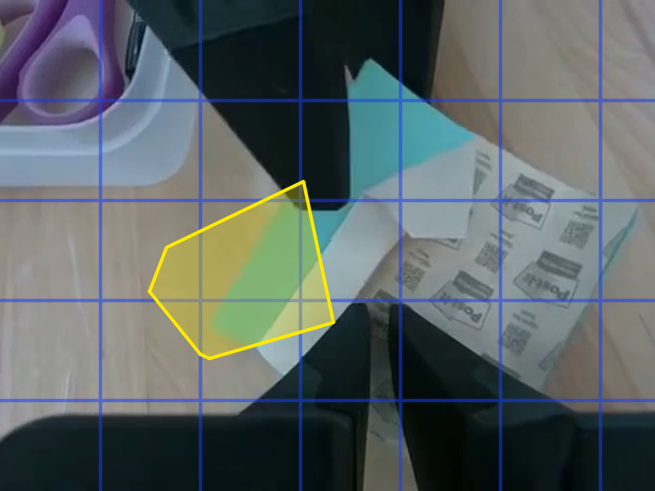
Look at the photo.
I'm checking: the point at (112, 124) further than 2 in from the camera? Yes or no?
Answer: yes
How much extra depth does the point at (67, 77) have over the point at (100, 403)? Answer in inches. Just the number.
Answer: 1.3
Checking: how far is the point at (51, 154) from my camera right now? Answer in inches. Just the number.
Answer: 4.9
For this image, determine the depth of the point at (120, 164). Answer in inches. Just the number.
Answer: 5.0
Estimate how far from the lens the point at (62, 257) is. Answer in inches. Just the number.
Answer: 5.1
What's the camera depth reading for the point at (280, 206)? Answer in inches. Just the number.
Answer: 4.6
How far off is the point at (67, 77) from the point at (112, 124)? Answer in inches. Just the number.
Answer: 1.7
